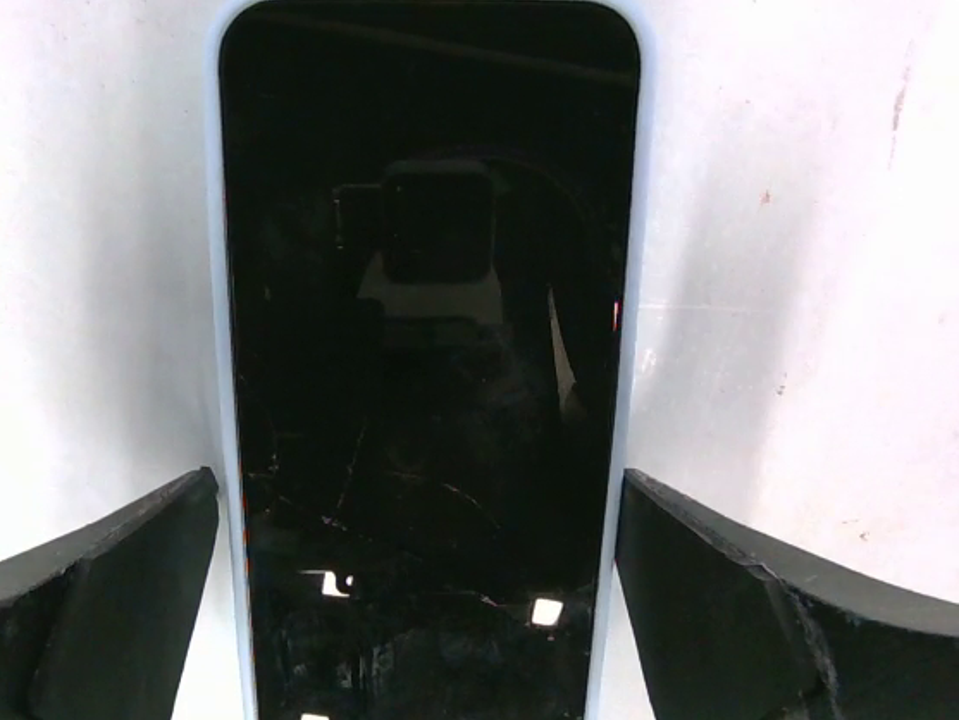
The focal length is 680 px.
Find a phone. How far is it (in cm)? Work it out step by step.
Pixel: (426, 381)
Endpoints: (221, 379), (629, 386)
Apparent size = √((629 − 221)² + (386 − 379)²) = 408 px
True size ≈ 8.1 cm
Depth = focal length × true size ÷ apparent size = 680 × 8.1 ÷ 408 = 13.5 cm
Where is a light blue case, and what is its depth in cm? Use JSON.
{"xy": [222, 338], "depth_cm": 13.2}
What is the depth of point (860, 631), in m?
0.066
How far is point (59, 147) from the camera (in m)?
0.130
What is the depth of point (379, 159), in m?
0.120
